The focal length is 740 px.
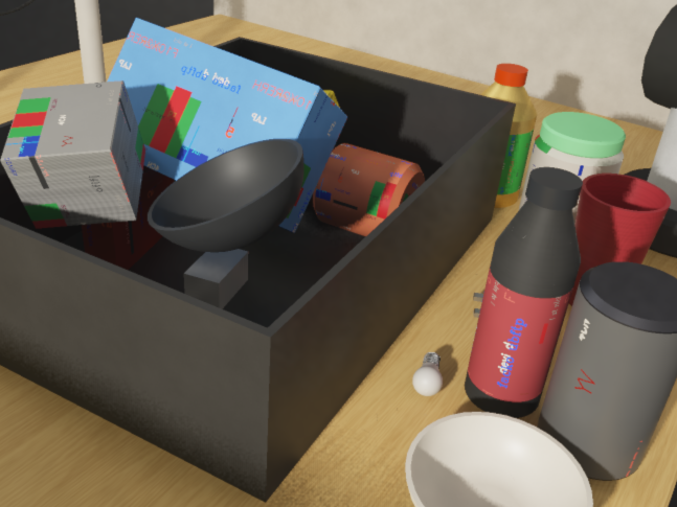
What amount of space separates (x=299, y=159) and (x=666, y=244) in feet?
1.309

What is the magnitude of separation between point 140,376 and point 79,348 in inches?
1.88

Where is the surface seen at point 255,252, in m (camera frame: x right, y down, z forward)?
(-0.071, -0.001, 0.637)

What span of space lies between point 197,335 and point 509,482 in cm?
20.7

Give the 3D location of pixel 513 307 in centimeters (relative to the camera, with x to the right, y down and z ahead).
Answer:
(10.6, 3.3, 44.8)

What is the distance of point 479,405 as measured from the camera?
0.496 meters

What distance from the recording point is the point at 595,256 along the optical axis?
0.570 metres

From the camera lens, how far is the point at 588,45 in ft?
3.181

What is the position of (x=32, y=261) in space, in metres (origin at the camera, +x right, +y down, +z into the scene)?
(-0.176, 0.005, 0.426)

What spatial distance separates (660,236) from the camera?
2.238ft

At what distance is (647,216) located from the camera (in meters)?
0.540

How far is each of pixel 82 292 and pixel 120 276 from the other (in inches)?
1.51

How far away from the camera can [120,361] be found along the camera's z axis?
427 millimetres

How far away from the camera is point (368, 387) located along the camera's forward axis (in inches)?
19.97

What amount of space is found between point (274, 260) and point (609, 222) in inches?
10.60

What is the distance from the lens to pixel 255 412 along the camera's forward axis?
38.7cm

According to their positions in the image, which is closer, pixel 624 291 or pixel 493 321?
pixel 624 291

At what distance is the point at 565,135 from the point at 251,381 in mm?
374

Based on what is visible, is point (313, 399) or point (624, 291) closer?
point (624, 291)

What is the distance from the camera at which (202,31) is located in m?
1.191
